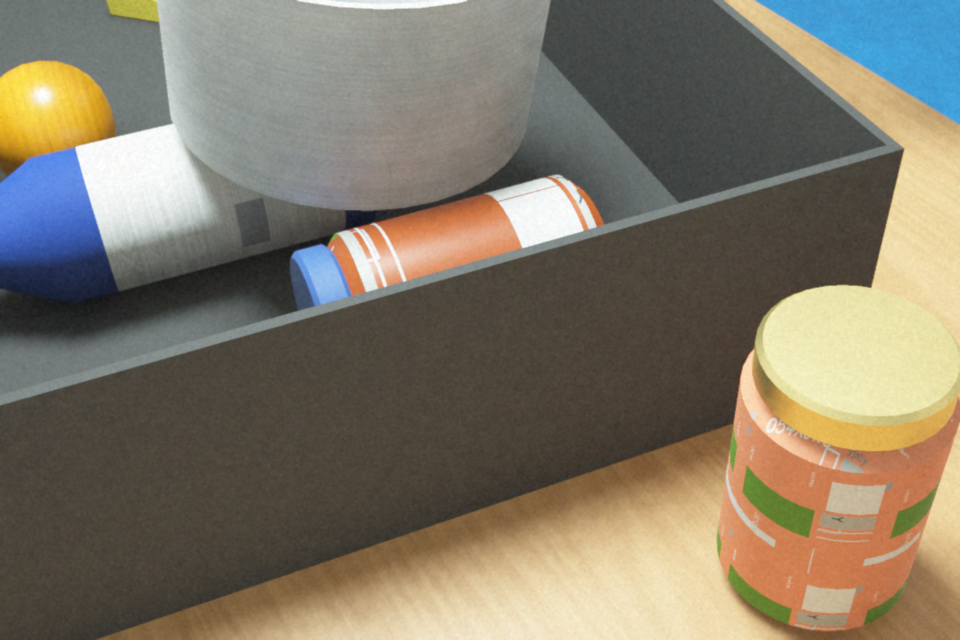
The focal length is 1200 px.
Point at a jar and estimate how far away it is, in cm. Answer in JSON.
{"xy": [836, 455], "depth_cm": 36.3}
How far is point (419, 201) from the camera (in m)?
0.506
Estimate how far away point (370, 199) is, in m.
0.497
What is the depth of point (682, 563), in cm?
44.7
